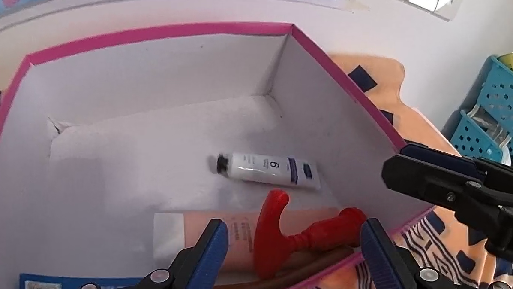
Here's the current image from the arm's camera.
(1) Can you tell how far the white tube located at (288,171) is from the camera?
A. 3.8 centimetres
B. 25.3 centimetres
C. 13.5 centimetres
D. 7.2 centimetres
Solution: B. 25.3 centimetres
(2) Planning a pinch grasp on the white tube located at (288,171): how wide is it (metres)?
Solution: 0.026 metres
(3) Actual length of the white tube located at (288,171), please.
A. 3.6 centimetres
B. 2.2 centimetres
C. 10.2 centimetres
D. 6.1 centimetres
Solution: C. 10.2 centimetres
